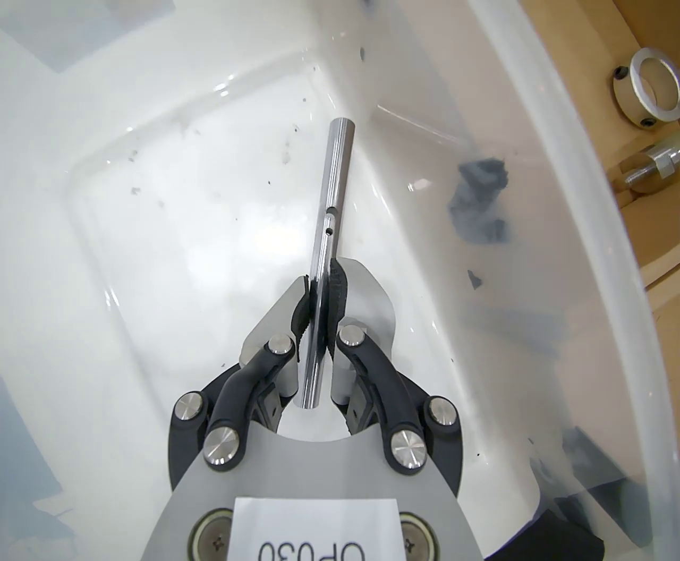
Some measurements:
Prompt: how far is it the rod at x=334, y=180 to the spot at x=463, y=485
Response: Roughly 19.3cm in a straight line.

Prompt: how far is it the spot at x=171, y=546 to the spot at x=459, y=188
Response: Roughly 11.8cm in a straight line.

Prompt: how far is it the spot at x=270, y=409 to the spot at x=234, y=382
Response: Roughly 1.5cm in a straight line.

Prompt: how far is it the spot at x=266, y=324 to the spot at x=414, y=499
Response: Roughly 6.6cm in a straight line.

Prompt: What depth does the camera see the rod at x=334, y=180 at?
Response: It's roughly 13.6cm from the lens.

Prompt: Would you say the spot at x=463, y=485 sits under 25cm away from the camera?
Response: yes

